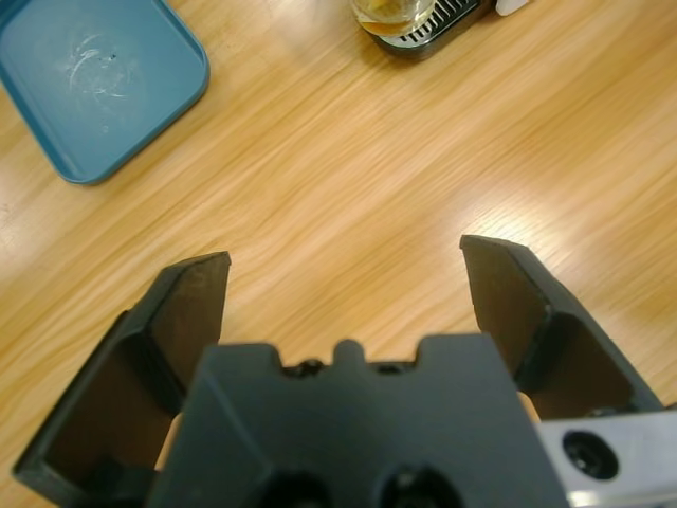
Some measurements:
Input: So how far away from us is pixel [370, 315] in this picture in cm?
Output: The camera is 25.7 cm from pixel [370, 315].
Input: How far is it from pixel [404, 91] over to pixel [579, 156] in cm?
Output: Best guess: 14.8 cm.
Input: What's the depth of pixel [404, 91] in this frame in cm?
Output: 26.0 cm from the camera.
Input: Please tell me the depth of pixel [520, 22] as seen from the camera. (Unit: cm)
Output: Around 25.3 cm.
